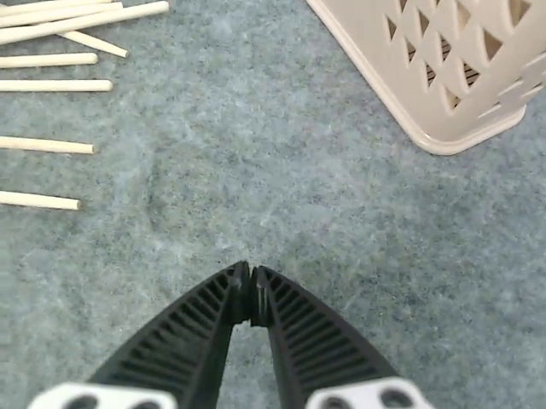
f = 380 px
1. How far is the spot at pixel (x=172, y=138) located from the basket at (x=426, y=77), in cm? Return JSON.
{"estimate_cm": 12.4}
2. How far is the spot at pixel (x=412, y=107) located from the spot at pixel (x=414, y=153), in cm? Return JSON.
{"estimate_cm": 2.3}
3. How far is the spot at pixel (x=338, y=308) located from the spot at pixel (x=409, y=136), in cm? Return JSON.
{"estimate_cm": 9.6}
